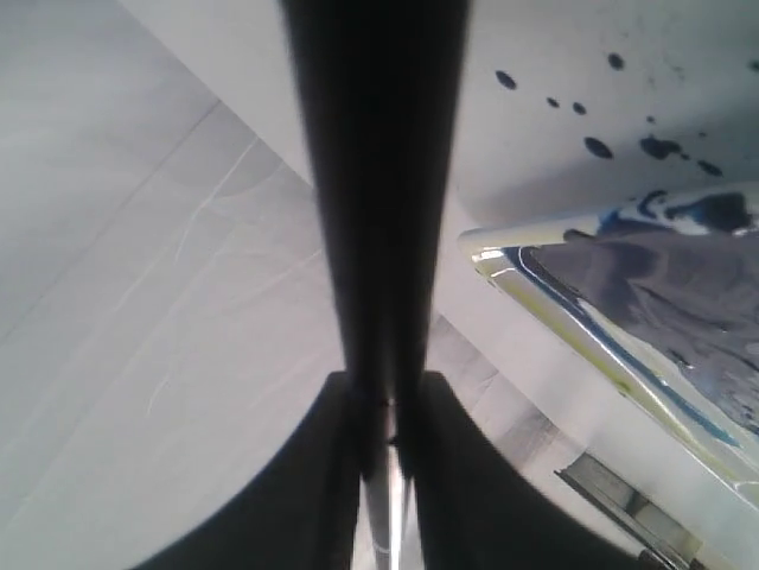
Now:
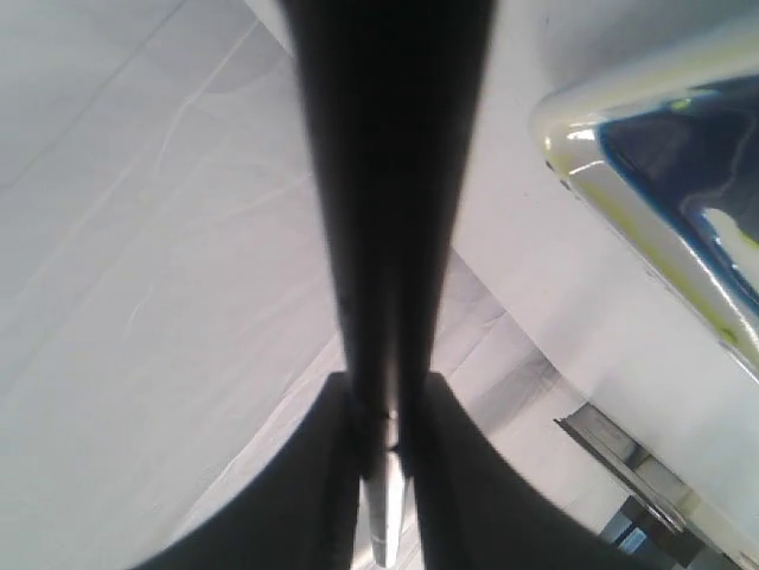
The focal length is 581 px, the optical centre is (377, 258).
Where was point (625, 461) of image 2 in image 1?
[624, 508]
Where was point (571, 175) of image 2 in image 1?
[492, 277]
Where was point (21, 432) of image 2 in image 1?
[56, 511]
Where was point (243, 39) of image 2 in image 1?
[248, 151]
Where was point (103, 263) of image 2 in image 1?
[130, 349]
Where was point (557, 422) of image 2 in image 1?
[558, 473]
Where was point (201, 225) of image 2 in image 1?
[214, 309]
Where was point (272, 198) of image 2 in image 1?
[276, 281]
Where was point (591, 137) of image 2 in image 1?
[501, 254]
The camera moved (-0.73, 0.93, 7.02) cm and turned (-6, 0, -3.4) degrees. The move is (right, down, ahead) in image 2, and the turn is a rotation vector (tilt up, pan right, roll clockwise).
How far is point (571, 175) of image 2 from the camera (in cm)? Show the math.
Same point in image 1: (492, 277)
Lens distortion: small
With the camera's turn undone = (492, 277) rotated by (6, 0, 3.4) degrees = (493, 223)
Shift in x = 493 - 571 = -78 px
Pixels from centre = 493 - 377 = 116 px
Depth = (focal length * move right - pixels from centre * move ahead) / shift = (581 * (-0.73) - 116 * 7.02) / (-78) = (-424.13 - 814.32) / (-78) = -1238.45 / (-78) = 15.9 cm
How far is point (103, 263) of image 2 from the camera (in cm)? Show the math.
Same point in image 1: (130, 349)
Lens distortion: small
With the camera's turn undone = (130, 349) rotated by (6, 0, 3.4) degrees = (129, 273)
Shift in x = 129 - 103 = 26 px
Pixels from centre = 129 - 377 = -248 px
Depth = (focal length * move right - pixels from centre * move ahead) / shift = (581 * (-0.73) - (-248) * 7.02) / 26 = (-424.13 - (-1740.96)) / 26 = 1316.83 / 26 = 50.6 cm
